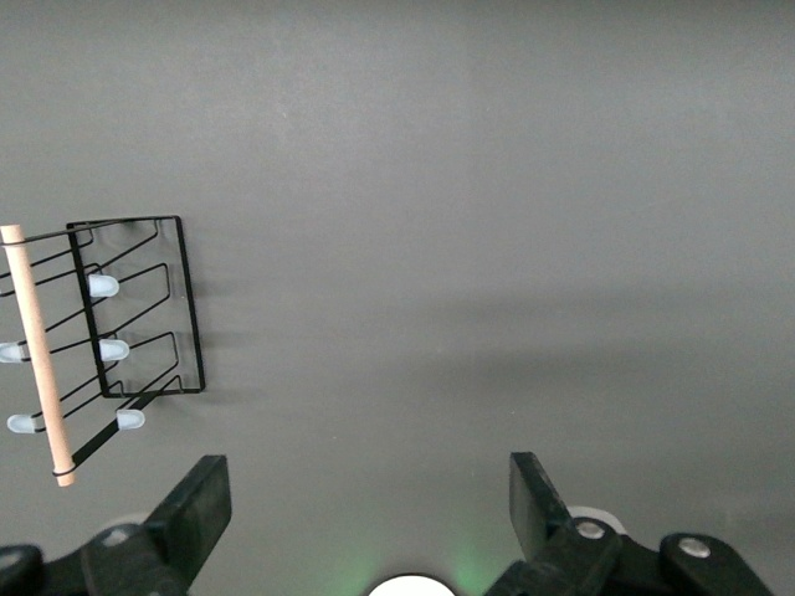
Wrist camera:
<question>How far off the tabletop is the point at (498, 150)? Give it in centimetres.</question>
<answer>~0.0 centimeters</answer>
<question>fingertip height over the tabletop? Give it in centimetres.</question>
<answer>~43.4 centimeters</answer>
